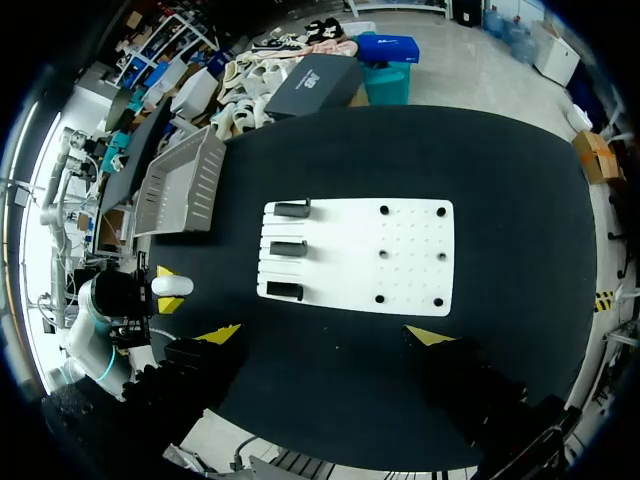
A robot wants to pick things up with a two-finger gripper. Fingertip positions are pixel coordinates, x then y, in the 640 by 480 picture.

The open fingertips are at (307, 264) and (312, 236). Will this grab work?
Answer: Yes

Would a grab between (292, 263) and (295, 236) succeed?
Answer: Yes

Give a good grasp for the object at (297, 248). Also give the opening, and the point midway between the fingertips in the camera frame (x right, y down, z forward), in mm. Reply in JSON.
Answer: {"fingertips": [[293, 263], [295, 236]], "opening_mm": 41, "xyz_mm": [-45, -2, 315]}

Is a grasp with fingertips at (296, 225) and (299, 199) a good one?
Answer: Yes

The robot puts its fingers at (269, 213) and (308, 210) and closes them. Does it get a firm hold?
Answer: No

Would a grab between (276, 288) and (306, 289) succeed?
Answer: No

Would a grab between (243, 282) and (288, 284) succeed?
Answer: No

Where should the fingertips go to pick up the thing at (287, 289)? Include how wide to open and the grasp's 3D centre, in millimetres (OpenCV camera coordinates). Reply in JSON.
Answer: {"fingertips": [[289, 301], [291, 275]], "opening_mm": 40, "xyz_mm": [-50, 56, 309]}

